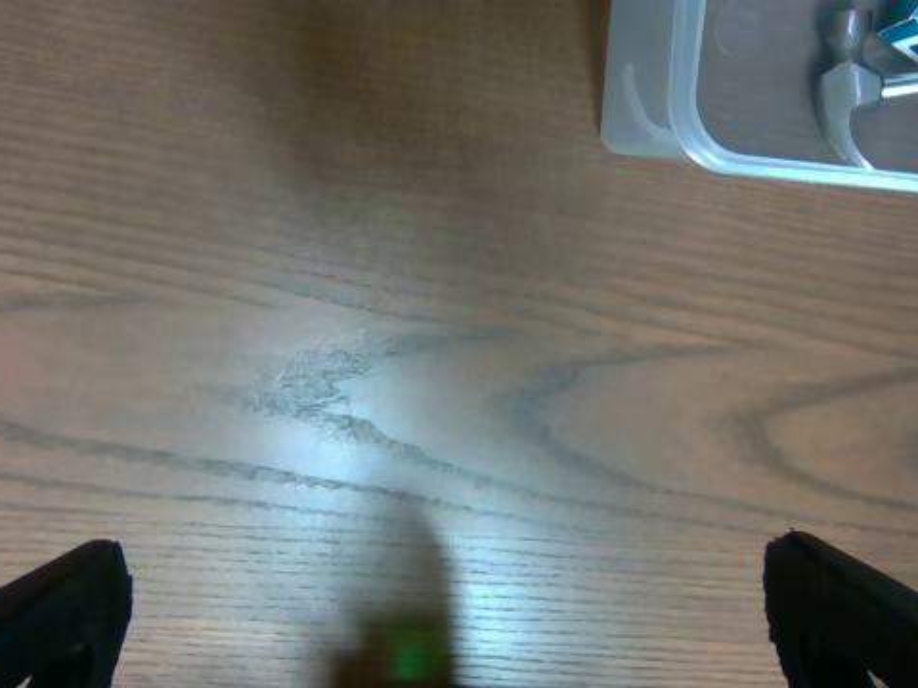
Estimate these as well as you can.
In gripper-forward terms, how far away is the container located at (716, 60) from the tips? Use a full sentence. -> The forward offset of the container from the gripper's fingertips along the gripper's axis is 20.8 cm.
What is the depth value of the hammer? Use a full sentence. -> From where the picture was taken, the hammer is about 26.0 cm away.
Left or right: which way must the jaws travel to line up with the hammer? Use a full sentence. -> Relative to the end effector, the hammer falls on the right.
To have my jaws aim straight at the container, which way in my camera view: up or down? Use a full sentence. -> In image space, the end effector points at the container after moving up.
